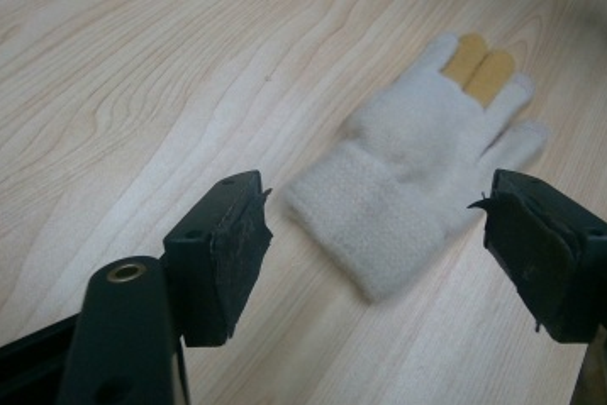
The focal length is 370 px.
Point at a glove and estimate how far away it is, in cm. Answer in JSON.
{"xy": [378, 200], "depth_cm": 18.4}
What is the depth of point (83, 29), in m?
0.210
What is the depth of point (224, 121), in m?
0.205
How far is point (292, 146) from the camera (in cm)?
20.7
